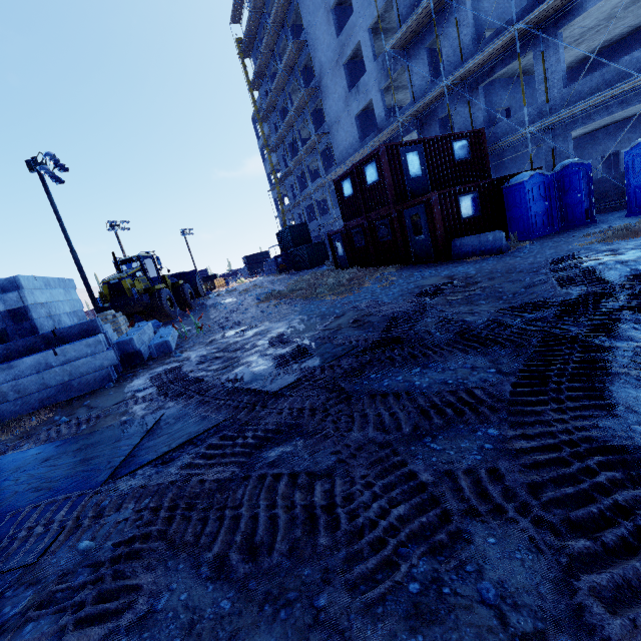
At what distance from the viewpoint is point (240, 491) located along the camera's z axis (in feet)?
8.72

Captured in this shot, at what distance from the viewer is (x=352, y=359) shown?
507cm

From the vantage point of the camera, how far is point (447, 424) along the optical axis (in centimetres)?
299

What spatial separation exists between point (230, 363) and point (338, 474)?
4961mm

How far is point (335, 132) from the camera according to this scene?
30.7 meters

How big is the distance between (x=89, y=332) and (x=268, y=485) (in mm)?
7346

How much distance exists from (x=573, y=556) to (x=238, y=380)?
15.3 feet

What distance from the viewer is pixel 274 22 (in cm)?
3203

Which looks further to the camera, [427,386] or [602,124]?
[602,124]

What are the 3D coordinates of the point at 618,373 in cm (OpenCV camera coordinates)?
(267, 47, 287)

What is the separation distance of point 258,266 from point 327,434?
7827 centimetres

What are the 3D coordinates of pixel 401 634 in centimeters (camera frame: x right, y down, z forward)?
(35, 137, 140)

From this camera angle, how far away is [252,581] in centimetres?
188

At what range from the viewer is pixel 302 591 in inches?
69.3

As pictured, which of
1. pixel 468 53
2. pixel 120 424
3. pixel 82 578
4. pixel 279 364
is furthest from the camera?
pixel 468 53

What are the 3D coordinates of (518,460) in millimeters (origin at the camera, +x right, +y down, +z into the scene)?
(1368, 966, 2217)

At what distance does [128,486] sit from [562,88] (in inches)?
791

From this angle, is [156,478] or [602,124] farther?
[602,124]

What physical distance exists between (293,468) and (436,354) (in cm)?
253

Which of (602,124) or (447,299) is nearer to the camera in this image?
(447,299)

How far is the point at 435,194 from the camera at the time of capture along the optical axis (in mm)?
11805

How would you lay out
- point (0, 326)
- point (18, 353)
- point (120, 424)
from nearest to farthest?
point (120, 424), point (18, 353), point (0, 326)

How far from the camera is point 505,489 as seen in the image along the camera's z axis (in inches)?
80.9
